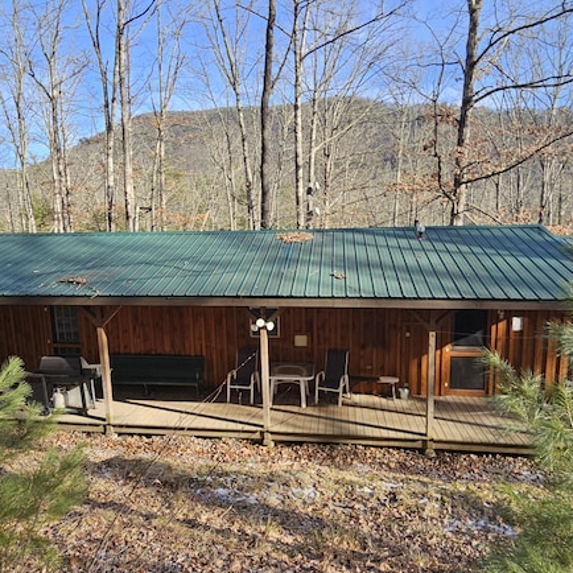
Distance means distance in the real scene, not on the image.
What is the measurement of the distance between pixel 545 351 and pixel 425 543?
4.99m

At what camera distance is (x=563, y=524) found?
2.24 metres

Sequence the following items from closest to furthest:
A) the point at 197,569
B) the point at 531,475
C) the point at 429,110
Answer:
the point at 197,569 < the point at 531,475 < the point at 429,110

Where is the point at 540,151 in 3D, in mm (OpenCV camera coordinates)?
(6521, -3474, 12035)

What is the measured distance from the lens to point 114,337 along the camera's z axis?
9360 mm

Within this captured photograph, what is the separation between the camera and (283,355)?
9080 millimetres

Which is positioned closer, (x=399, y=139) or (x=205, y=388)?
(x=205, y=388)

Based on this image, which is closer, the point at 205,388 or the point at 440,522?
the point at 440,522

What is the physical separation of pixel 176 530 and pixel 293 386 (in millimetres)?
4342

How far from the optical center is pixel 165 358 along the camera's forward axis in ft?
29.4

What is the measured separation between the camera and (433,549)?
191 inches

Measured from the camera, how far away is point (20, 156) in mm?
21764

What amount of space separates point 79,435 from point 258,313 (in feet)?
12.3

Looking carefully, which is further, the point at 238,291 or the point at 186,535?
the point at 238,291

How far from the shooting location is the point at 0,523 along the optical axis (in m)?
2.89

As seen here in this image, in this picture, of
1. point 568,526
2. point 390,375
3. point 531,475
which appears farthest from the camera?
point 390,375

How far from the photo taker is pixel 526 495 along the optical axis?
2.49m

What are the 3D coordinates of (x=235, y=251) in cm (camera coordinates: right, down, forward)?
(-99, -67, 883)

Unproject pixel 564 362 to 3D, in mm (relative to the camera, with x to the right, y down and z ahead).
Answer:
(5004, 1373, 8361)

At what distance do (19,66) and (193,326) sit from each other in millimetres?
18423

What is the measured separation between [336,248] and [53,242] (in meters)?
6.21

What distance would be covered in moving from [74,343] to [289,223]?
21495 mm

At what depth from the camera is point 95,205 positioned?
24.5m
